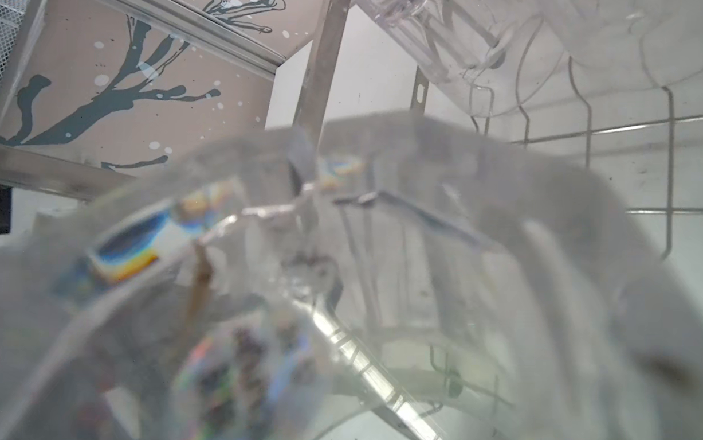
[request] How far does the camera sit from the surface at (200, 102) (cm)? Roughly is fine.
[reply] 71 centimetres.
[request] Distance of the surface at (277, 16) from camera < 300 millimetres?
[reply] No.
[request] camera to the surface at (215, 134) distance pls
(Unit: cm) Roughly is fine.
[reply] 72 centimetres.
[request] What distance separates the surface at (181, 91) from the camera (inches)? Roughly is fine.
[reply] 27 inches.
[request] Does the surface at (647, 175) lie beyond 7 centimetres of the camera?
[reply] Yes.
